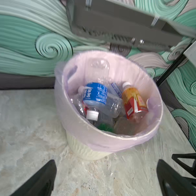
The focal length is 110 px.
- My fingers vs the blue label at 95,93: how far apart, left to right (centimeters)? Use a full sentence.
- The off-center distance of the blue label at 95,93 from the gripper centerline is 2.5 centimeters to the left.
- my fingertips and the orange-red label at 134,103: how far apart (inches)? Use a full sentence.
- The orange-red label at 134,103 is located 9.7 inches from the end effector's fingertips.
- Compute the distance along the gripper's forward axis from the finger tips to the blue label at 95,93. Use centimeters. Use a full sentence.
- The remaining forward travel before the fingers are even with the blue label at 95,93 is 20.7 centimeters.
